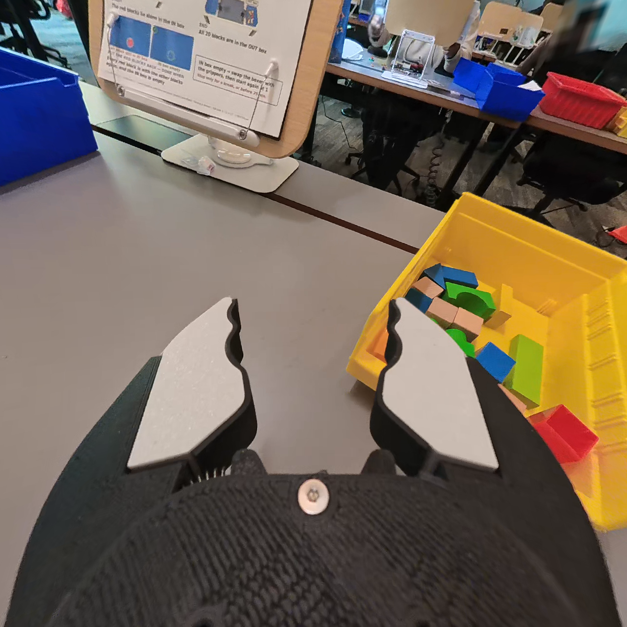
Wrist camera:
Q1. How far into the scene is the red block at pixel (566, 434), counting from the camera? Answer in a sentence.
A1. From where the picture was taken, the red block at pixel (566, 434) is about 0.221 meters away.

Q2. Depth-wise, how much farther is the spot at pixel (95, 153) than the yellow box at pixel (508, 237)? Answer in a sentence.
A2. The additional distance from the camera to the spot at pixel (95, 153), beyond the yellow box at pixel (508, 237), is 0.100 meters.

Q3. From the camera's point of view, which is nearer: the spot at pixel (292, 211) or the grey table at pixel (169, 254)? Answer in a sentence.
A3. Of the two, the spot at pixel (292, 211) and the grey table at pixel (169, 254), the one nearest the camera is the grey table at pixel (169, 254).

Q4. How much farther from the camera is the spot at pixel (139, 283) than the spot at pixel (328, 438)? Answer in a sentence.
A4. The depth of the spot at pixel (139, 283) exceeds that of the spot at pixel (328, 438) by 0.069 meters.

